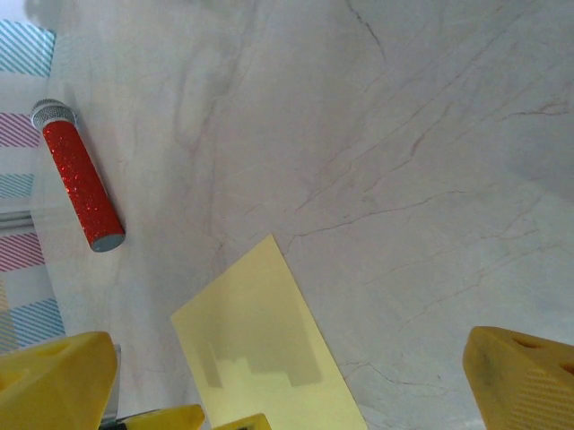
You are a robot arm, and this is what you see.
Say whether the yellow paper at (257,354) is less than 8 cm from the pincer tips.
no
